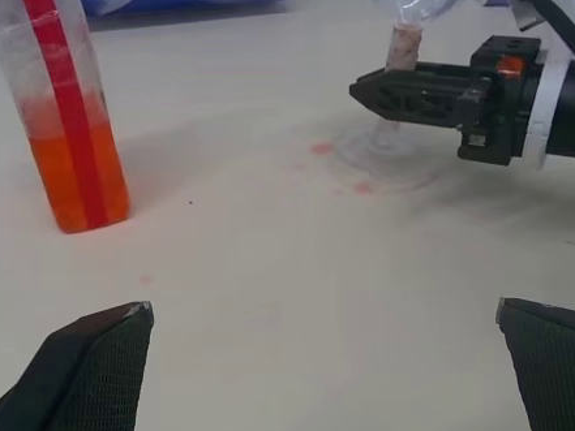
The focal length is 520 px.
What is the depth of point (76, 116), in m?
0.240
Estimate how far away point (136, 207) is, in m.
0.306
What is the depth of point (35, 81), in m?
0.221
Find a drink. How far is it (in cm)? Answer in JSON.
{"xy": [74, 180], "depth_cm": 26.1}
